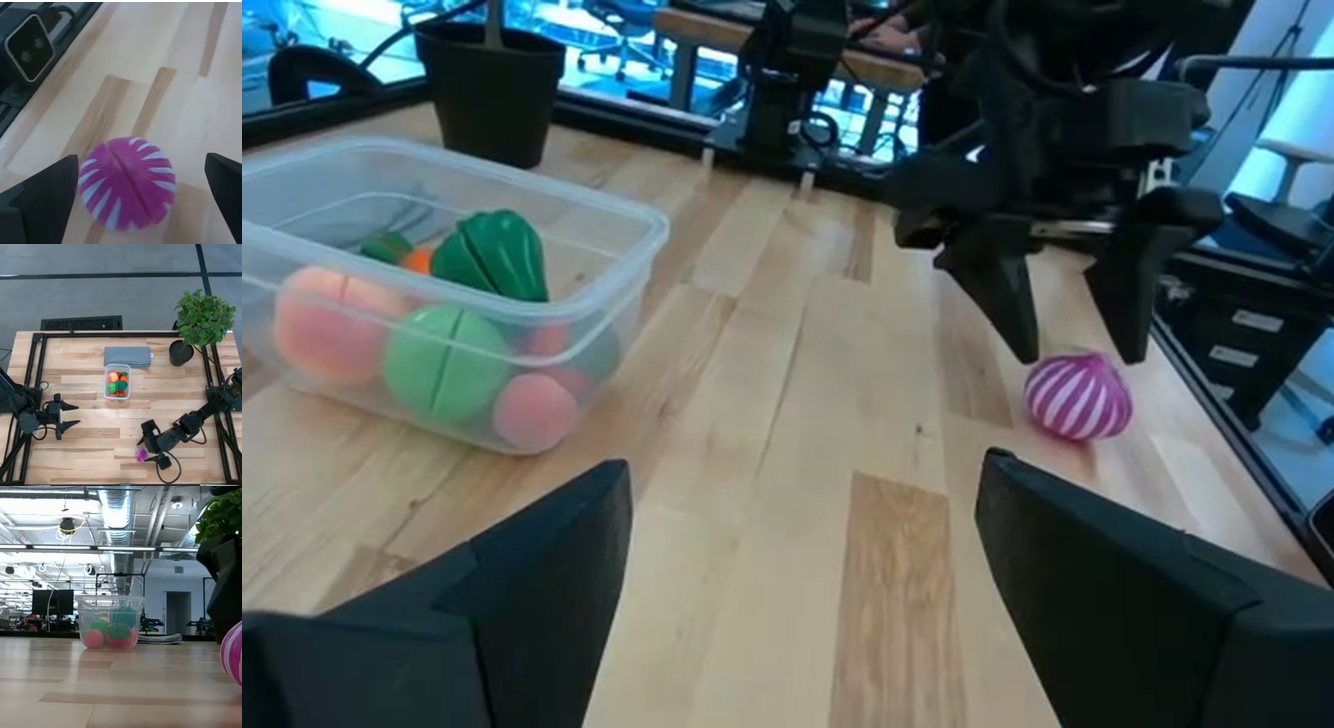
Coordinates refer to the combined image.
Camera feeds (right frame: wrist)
I need to center on the ball located at [1078, 394]. Shift left or right? Answer: right
How far must the end effector move forward until its tips are level with the ball located at [1078, 394]? (in centimetres) Answer: 23
